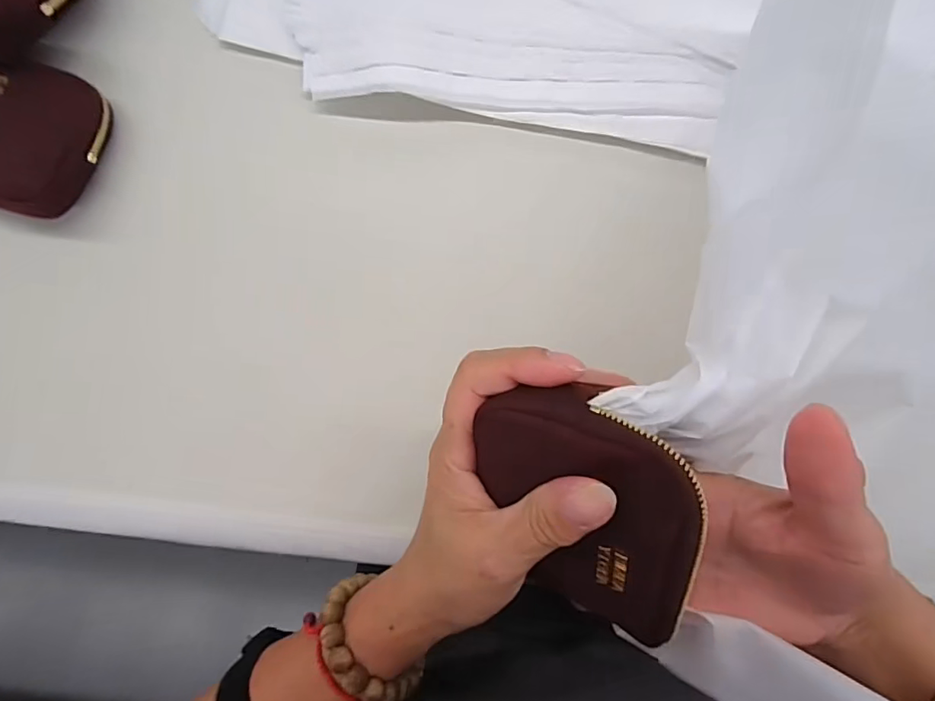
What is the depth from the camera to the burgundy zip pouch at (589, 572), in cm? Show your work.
Edges: (479, 405), (688, 590)
Physical size across the line of sight ≈ 10.1 cm
Size in the image = √((688 − 479)² + (590 − 405)²) = 279 px
Focal length ≈ 510 px
Distance from the camera = focal length × physical size ÷ size in the image = 510 × 10.1 ÷ 279 = 18.5 cm
